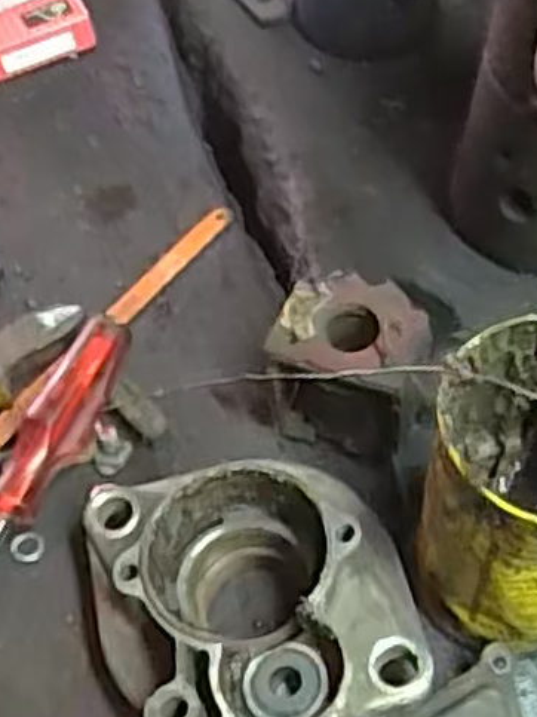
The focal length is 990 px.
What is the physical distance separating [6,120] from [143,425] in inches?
8.59

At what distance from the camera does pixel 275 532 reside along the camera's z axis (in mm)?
357

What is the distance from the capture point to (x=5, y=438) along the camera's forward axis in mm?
421

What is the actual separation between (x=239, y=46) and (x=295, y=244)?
0.139 metres

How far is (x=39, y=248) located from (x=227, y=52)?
0.551ft

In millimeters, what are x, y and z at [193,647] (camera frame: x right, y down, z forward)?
(-23, 90, 310)

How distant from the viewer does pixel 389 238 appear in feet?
1.620

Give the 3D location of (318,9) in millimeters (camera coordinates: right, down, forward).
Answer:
(28, -189, 544)

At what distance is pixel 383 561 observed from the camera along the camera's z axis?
1.128 ft

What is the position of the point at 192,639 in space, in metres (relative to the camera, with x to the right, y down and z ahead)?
(-0.023, 0.088, 0.311)

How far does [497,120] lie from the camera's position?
16.21 inches

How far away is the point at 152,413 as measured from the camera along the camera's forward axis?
16.38 inches

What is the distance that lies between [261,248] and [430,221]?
0.086 m

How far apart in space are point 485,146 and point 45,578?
0.257 metres

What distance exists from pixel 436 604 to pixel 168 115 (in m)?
0.306

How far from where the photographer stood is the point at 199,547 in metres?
0.358

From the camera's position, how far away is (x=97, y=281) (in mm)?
471

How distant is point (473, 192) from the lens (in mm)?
455
